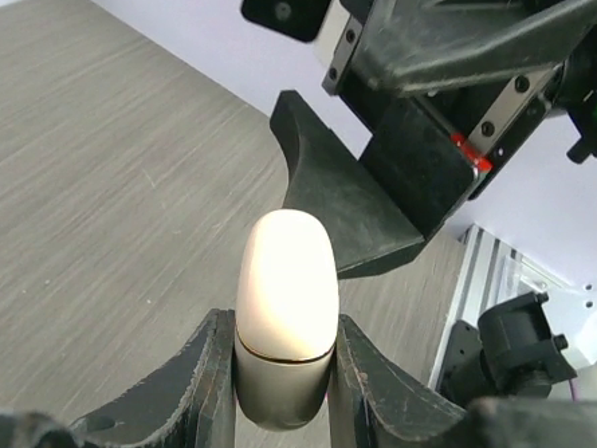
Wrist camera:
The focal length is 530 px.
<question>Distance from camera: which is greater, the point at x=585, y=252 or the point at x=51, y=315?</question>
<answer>The point at x=585, y=252</answer>
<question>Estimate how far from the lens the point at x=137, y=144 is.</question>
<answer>629 mm</answer>
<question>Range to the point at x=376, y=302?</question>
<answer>614 mm</answer>
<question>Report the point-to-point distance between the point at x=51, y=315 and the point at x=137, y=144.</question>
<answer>253 mm</answer>
